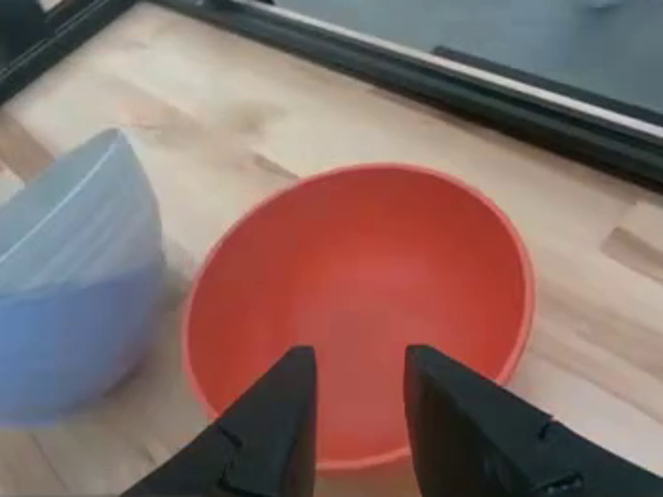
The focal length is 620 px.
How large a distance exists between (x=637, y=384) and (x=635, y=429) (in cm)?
2.1

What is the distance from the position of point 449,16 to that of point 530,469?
2035mm

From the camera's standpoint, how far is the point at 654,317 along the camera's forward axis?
293mm

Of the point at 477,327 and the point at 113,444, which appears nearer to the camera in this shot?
the point at 477,327

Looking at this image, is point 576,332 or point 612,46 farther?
point 612,46

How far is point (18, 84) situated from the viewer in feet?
1.998

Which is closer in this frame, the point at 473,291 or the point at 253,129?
the point at 473,291

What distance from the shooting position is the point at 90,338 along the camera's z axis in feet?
0.911

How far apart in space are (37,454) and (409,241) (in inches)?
9.40

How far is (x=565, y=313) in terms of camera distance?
305 millimetres

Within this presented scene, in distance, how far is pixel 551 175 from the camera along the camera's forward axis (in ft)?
1.180

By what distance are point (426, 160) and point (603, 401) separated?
181 millimetres

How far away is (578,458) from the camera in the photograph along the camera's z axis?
66 millimetres

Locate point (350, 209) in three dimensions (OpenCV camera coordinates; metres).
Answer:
(0.009, -0.020, 0.314)

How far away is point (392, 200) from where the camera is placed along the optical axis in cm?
31.1

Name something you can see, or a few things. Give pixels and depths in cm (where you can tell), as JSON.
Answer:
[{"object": "white bowl", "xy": [42, 228]}, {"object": "pale blue-lavender bowl", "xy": [25, 327], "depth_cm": 25.3}]

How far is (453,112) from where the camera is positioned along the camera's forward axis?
16.26 inches

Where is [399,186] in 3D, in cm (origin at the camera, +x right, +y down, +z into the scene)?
(3.3, -3.0, 30.5)
